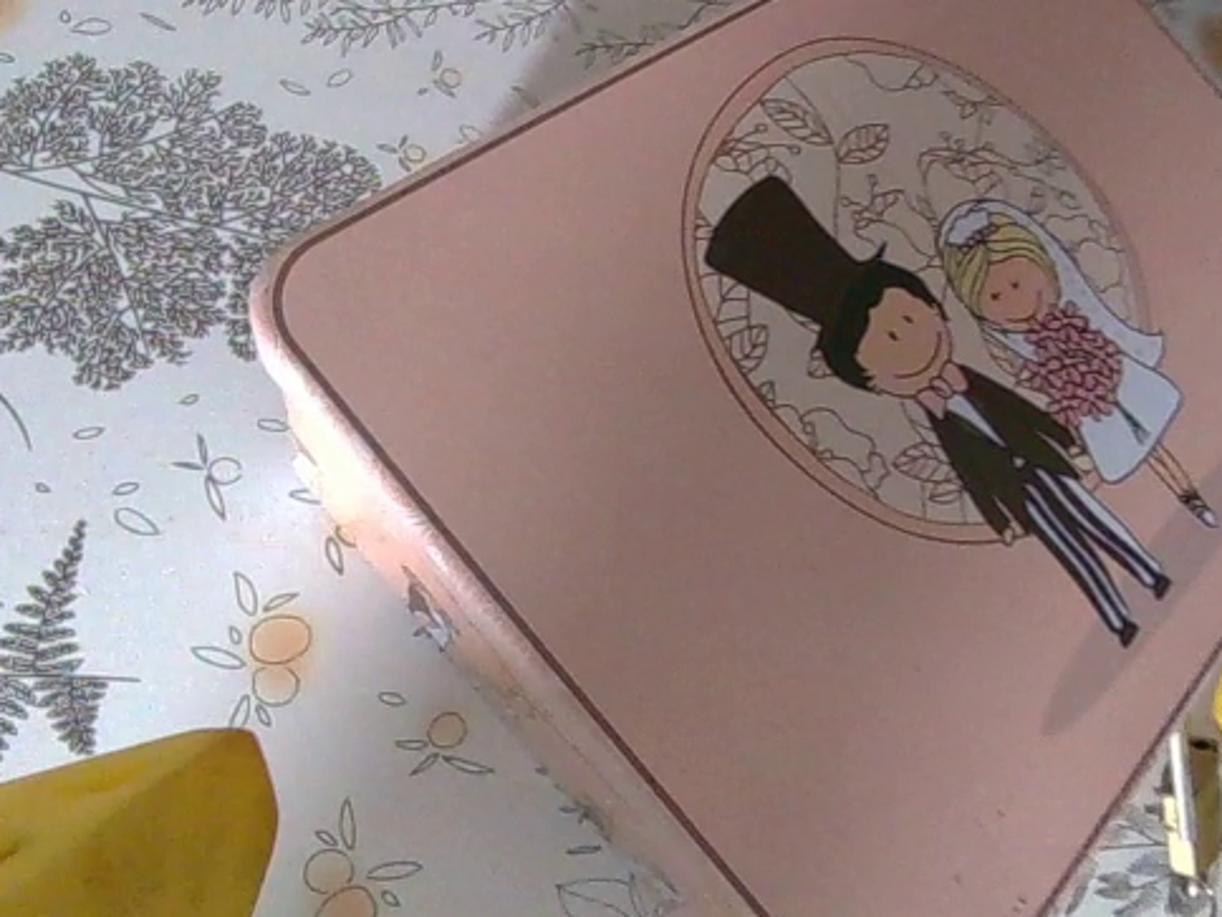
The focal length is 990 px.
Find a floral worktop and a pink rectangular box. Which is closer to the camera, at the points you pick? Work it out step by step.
Floral worktop: pixel (132, 183), depth ≈ 24.4 cm
Pink rectangular box: pixel (660, 635), depth ≈ 16.7 cm
Compare the depths: 16.7 < 24.4
Answer: pink rectangular box
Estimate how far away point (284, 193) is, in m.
0.258
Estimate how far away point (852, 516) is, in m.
0.188
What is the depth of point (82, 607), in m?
0.211
